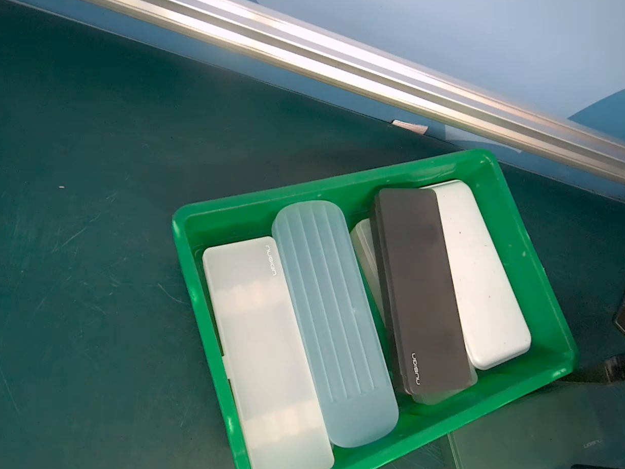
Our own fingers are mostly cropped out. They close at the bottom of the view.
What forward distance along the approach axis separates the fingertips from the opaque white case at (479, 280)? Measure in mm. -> 268 millimeters
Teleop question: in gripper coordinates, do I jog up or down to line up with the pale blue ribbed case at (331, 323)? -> Down
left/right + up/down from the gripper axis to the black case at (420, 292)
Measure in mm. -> 143 millimeters right, 84 millimeters down
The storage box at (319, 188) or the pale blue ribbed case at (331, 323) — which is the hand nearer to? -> The pale blue ribbed case
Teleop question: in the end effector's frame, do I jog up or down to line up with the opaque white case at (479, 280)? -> Down
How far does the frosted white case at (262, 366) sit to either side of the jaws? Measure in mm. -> 11 millimeters left
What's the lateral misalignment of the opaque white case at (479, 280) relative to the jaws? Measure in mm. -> 225 millimeters right
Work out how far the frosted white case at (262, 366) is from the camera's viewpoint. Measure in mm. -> 284 millimeters
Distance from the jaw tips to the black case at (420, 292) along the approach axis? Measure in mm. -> 229 millimeters
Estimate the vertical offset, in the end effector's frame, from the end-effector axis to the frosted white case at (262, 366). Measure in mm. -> 107 millimeters down
